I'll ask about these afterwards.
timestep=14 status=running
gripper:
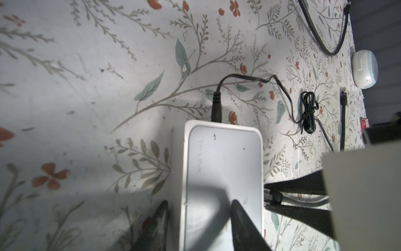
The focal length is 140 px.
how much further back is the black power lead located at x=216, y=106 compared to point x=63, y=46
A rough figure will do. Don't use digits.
four centimetres
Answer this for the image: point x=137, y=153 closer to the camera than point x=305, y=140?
yes
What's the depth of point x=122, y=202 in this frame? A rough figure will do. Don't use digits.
eight centimetres
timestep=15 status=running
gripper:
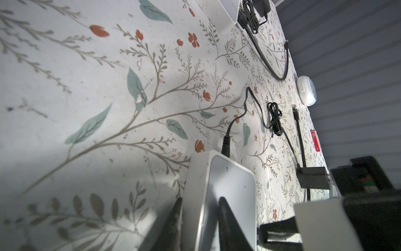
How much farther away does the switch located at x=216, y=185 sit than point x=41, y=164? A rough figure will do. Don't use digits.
four centimetres
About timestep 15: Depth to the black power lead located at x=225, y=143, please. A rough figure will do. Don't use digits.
thirteen centimetres
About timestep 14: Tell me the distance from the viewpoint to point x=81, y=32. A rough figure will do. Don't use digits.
eight centimetres
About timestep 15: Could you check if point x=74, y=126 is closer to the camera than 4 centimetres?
no
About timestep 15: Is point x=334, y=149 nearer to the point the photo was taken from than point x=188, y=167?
no
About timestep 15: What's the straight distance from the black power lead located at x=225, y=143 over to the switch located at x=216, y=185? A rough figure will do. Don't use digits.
five centimetres
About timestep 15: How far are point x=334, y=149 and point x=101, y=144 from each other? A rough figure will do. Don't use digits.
eighty-two centimetres
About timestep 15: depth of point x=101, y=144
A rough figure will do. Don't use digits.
eight centimetres
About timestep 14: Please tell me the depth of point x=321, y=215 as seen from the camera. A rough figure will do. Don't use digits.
ten centimetres
